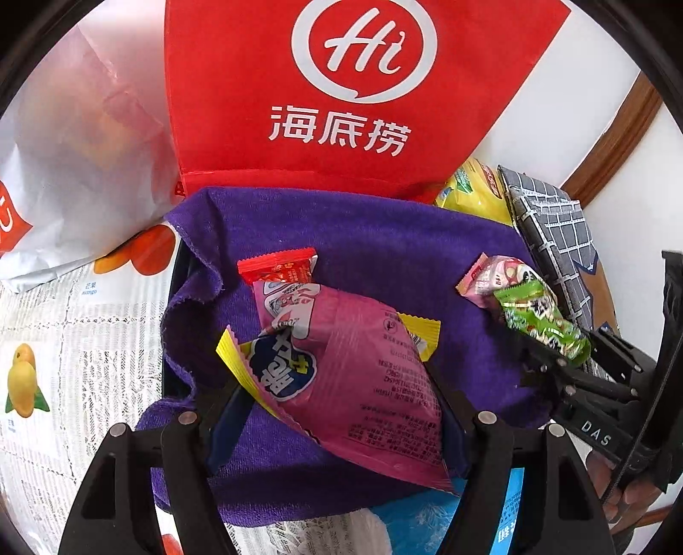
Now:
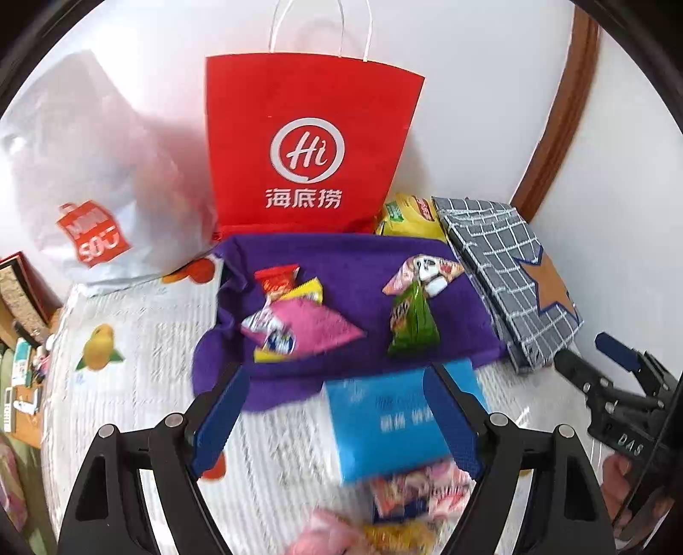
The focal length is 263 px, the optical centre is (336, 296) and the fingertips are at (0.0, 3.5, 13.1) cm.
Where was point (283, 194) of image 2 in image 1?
[303, 118]
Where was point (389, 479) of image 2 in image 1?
out of view
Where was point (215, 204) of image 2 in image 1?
[172, 131]
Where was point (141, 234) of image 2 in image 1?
[42, 202]
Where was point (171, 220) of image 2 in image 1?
[91, 169]
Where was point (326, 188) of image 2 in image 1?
[386, 118]
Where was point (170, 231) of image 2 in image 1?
[90, 189]
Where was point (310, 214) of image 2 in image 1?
[348, 160]
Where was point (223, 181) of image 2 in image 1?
[188, 86]
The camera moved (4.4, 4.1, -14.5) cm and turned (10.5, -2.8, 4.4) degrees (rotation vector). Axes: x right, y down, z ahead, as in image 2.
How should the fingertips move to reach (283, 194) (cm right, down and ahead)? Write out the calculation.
Same point in image 1: (303, 118)
Lens distortion: large, but it mostly cancels out here
Corrected for the turn = (303, 118) rotated by (-10.5, 2.8, -4.4) degrees = (308, 184)
Disparity in x = 308 - 283 = 25 px
Pixels from centre = 308 - 336 = -28 px
Depth = (focal length * move right - pixels from centre * move ahead) / disparity = (263 * 4.4 - (-28) * (-14.5)) / 25 = (1157.2 - 406) / 25 = 751.2 / 25 = 30.0 cm
Right of the camera ≈ -6.5 cm
Down from the camera ≈ -12.4 cm
Offset = (right, down, depth) - fingertips = (-6.5, -12.4, 30.0) - (0.0, 3.5, 13.1) = (-6.5, -15.9, 16.9) cm
Would closing now pinch that exact spot? no
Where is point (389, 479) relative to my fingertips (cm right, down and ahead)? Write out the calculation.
Same point in image 1: out of view, so can't triangulate
Depth by eye ≈ 18.0 cm
Right of the camera ≈ 4.5 cm
Down from the camera ≈ 15.5 cm
Offset = (right, down, depth) - fingertips = (4.5, 15.5, 18.0) - (0.0, 3.5, 13.1) = (4.5, 12.0, 4.9) cm
Would closing now pinch that exact spot? no
